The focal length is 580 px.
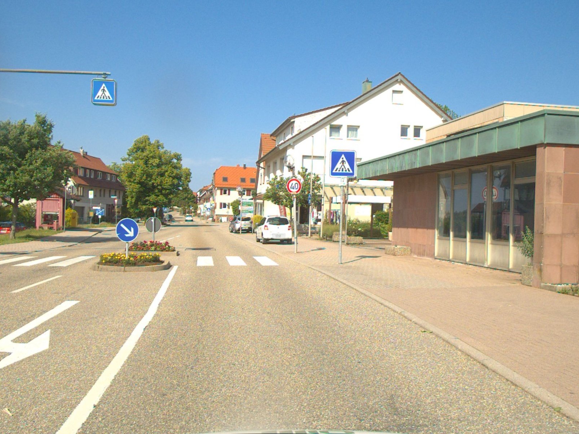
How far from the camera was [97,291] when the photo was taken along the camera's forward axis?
11337 mm

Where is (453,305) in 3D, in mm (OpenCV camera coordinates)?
(2757, 1411, 9870)

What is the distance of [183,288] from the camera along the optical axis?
1205 cm

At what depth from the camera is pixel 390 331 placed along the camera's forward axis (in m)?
7.90

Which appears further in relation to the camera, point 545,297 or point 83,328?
point 545,297

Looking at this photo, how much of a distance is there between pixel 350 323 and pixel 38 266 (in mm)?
11870

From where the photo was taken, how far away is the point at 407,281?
13.4 metres

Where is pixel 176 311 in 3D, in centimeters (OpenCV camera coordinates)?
(-179, 144, 922)

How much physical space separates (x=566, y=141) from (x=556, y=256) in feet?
7.44

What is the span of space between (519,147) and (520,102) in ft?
69.6

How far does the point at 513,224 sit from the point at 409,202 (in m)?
7.22

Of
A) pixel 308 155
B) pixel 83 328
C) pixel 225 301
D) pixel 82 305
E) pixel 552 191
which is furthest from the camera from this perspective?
pixel 308 155

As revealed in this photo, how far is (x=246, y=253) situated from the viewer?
78.5 feet

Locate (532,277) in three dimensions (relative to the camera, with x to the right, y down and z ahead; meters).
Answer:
(5.16, 1.23, 12.54)

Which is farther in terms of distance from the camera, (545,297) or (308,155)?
(308,155)

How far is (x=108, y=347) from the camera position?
6.59 m

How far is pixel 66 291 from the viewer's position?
11.4m

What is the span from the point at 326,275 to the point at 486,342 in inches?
313

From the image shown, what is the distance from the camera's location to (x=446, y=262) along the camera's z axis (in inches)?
742

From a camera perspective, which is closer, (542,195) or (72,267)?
(542,195)

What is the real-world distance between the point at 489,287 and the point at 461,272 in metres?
3.11

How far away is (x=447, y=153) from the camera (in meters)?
16.4

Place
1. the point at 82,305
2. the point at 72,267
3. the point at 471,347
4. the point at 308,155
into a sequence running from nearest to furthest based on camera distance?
the point at 471,347, the point at 82,305, the point at 72,267, the point at 308,155
